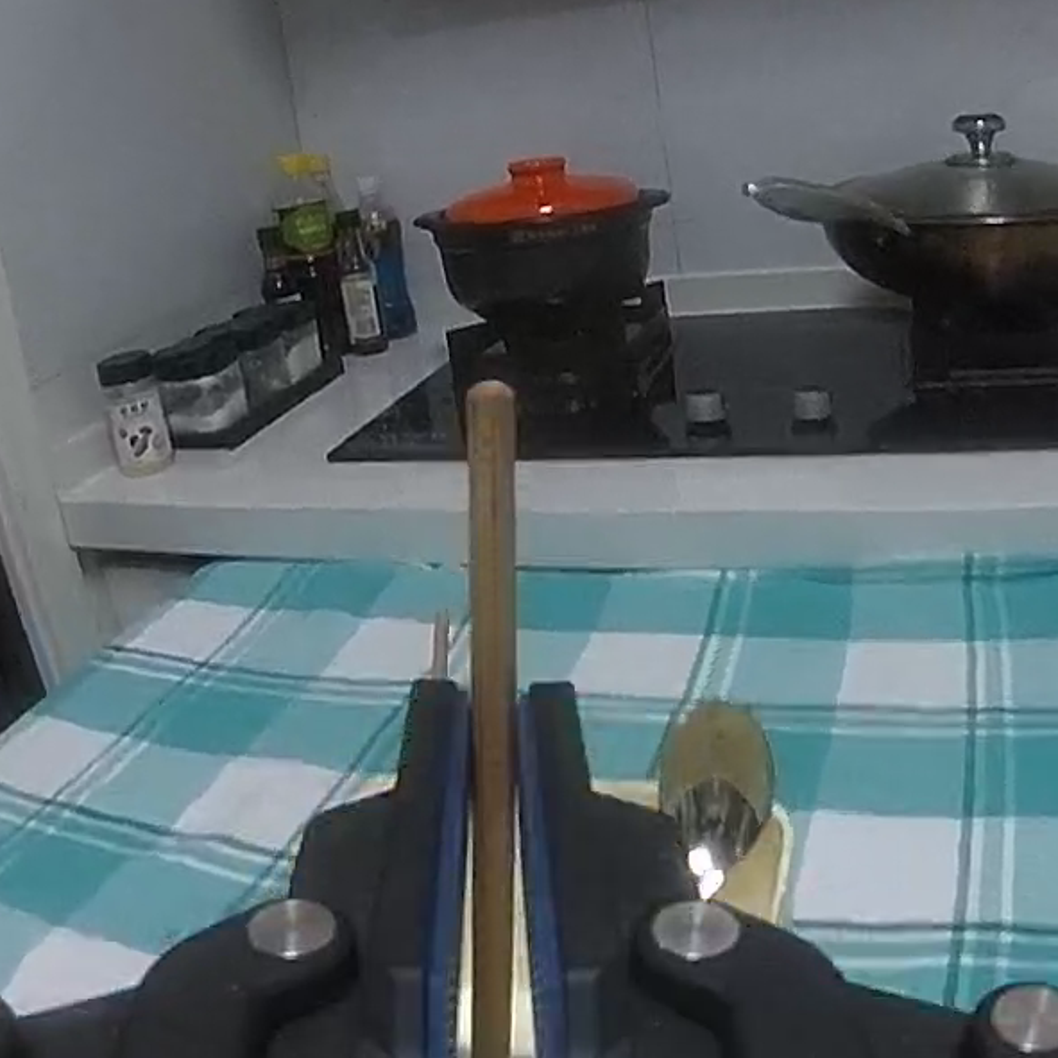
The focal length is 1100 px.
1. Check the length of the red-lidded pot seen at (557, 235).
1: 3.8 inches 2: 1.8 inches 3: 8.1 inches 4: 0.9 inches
3: 8.1 inches
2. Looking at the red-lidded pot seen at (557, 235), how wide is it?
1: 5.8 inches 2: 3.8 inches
1: 5.8 inches
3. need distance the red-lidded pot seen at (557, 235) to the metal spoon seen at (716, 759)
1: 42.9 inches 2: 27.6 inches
2: 27.6 inches
